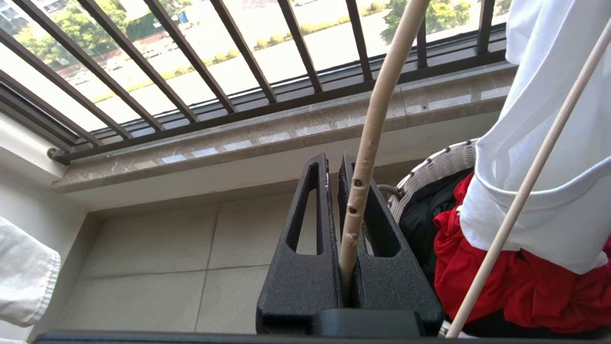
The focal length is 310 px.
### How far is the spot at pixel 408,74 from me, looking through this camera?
78.0 cm

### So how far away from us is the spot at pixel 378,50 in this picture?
78.0 cm

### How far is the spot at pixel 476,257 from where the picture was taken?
50.1 cm

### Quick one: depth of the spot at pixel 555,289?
44.2 cm

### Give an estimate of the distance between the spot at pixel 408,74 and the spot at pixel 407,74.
0.3 cm

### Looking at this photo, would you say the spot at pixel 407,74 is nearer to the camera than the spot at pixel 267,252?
yes

